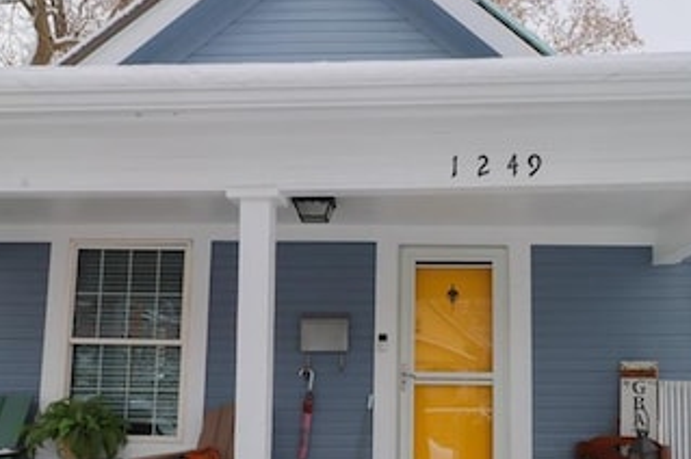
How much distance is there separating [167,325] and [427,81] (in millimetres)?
3134

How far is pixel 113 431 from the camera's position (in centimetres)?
453

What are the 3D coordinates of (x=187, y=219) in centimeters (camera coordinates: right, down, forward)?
(-116, -5, 499)

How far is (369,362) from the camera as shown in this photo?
15.8 ft

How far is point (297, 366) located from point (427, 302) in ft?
3.60

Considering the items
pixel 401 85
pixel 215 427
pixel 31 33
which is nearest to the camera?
pixel 401 85

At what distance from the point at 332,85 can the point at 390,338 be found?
8.17ft

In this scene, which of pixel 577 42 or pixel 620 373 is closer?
pixel 620 373

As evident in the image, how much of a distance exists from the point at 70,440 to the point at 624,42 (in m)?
11.2

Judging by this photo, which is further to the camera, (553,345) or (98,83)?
(553,345)

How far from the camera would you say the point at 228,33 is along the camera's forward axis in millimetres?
5270

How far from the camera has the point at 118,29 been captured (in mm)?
5124

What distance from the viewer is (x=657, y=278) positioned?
4857 mm

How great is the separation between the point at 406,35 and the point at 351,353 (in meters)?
2.40

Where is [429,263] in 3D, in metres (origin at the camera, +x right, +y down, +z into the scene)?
(0.65, 0.27, 5.01)

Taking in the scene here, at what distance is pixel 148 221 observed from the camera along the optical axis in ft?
16.7

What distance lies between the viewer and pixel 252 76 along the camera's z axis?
283cm

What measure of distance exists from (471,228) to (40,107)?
3.03 m

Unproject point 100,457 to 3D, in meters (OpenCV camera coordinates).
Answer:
(-1.69, 1.59, 4.48)

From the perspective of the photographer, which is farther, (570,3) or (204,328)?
(570,3)

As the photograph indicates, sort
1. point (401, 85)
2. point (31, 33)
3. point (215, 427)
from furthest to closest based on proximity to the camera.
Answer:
point (31, 33)
point (215, 427)
point (401, 85)

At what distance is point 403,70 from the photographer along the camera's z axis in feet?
9.12

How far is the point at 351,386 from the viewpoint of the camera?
188 inches
